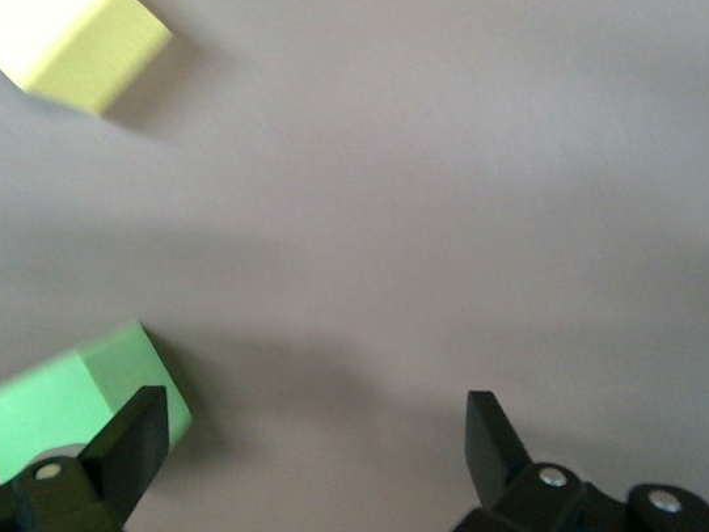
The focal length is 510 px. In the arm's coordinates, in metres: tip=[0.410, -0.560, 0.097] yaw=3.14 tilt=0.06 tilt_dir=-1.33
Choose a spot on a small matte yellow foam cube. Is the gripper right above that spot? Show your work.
Small matte yellow foam cube: at (38, 7)
Where the gripper would land: (334, 334)
Gap right in the picture ~ -0.115 m
Gap up in the picture ~ 0.152 m
Picture right, in the arm's axes = (cos(yaw), sin(yaw)) = (cos(3.14), sin(3.14)) = (-1.000, 0.002)
Picture up, in the arm's axes = (-sin(yaw), cos(yaw)) = (-0.002, -1.000)
Move = gap right * picture right + gap up * picture up = -0.115 * (-1.000, 0.002) + 0.152 * (-0.002, -1.000) = (0.115, -0.152) m
Target = tip + move = (0.410, -0.560) + (0.115, -0.152) = (0.525, -0.712) m
Length of the move = sqrt(0.115**2 + (-0.152)**2) = 0.191 m
Lined up (within 0.02 m)? 0.191 >= 0.02, so no
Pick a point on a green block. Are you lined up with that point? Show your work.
Green block: at (55, 406)
Where the gripper would land: (334, 334)
Gap right in the picture ~ -0.115 m
Gap up in the picture ~ -0.014 m
Picture right, in the arm's axes = (cos(yaw), sin(yaw)) = (cos(3.14), sin(3.14)) = (-1.000, 0.002)
Picture up, in the arm's axes = (-sin(yaw), cos(yaw)) = (-0.002, -1.000)
Move = gap right * picture right + gap up * picture up = -0.115 * (-1.000, 0.002) + (-0.014) * (-0.002, -1.000) = (0.115, 0.014) m
Target = tip + move = (0.410, -0.560) + (0.115, 0.014) = (0.525, -0.546) m
Length of the move = sqrt(0.115**2 + 0.014**2) = 0.116 m
Lined up (within 0.02 m)? 0.116 >= 0.02, so no
